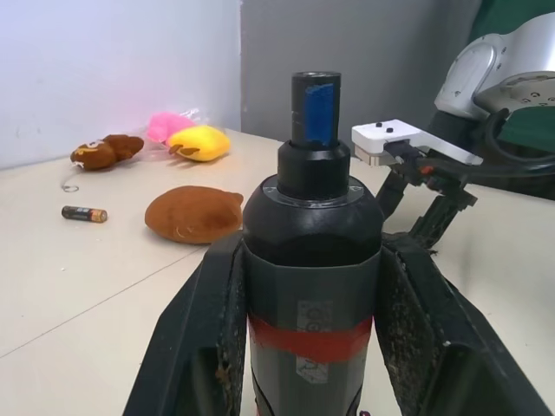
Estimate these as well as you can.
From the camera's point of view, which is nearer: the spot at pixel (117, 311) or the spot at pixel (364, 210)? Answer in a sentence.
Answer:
Of the spot at pixel (117, 311) and the spot at pixel (364, 210), nearest the camera position is the spot at pixel (364, 210).
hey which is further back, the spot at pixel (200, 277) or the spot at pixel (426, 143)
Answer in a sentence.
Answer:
Of the spot at pixel (200, 277) and the spot at pixel (426, 143), the more distant from the viewpoint is the spot at pixel (426, 143).
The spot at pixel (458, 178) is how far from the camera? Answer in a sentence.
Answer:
Seen from the camera, the spot at pixel (458, 178) lies at a depth of 10.6in.
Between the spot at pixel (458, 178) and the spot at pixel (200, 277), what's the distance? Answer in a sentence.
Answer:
The vector from the spot at pixel (458, 178) to the spot at pixel (200, 277) has a length of 10.1in.
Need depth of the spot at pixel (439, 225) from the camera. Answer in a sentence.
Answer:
The camera is separated from the spot at pixel (439, 225) by 11.3in.
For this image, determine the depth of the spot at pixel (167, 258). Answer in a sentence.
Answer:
The distance from the camera to the spot at pixel (167, 258) is 13.0in.
